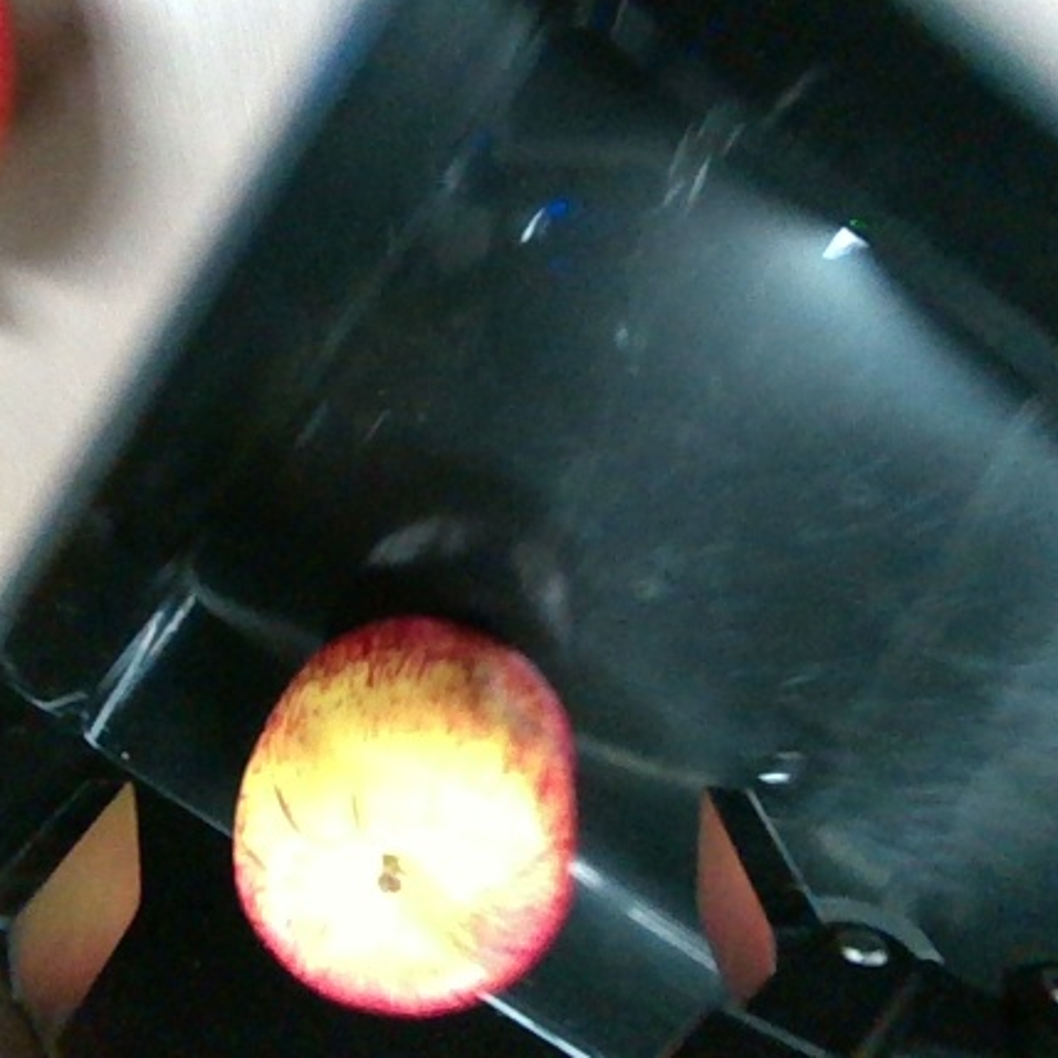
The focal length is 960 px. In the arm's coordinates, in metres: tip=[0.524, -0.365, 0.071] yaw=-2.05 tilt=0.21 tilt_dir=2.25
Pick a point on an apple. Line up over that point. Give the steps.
Apple: pixel (404, 812)
Where the gripper would land: (423, 810)
Gap right in the image ≈ -0.003 m
Gap up in the image ≈ 0.000 m
Image right, in the arm's axes = (cos(yaw), sin(yaw)) = (cos(-2.05), sin(-2.05)) = (-0.461, -0.887)
Image up, in the arm's axes = (-sin(yaw), cos(yaw)) = (0.887, -0.461)
Move = gap right * image right + gap up * image up = -0.003 * (-0.461, -0.887) + 0.000 * (0.887, -0.461) = (0.001, 0.003) m
Target = tip + move = (0.524, -0.365) + (0.001, 0.003) = (0.525, -0.362) m
Distance to move = sqrt(0.001^2 + 0.003^2) = 0.003 m
Already lined up (within 0.02 m)? 0.003 < 0.02, so yes
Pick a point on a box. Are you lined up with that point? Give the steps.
Box: pixel (794, 493)
Where the gripper would land: (423, 810)
Gap right in the image ≈ 0.077 m
Gap up in the image ≈ 0.040 m
Image right, in the arm's axes = (cos(yaw), sin(yaw)) = (cos(-2.05), sin(-2.05)) = (-0.461, -0.887)
Image up, in the arm's axes = (-sin(yaw), cos(yaw)) = (0.887, -0.461)
Move = gap right * image right + gap up * image up = 0.077 * (-0.461, -0.887) + 0.040 * (0.887, -0.461) = (0.000, -0.087) m
Target = tip + move = (0.524, -0.365) + (0.000, -0.087) = (0.524, -0.452) m
Distance to move = sqrt(0.000^2 + (-0.087)^2) = 0.087 m
Lined up (within 0.02 m)? 0.087 >= 0.02, so no
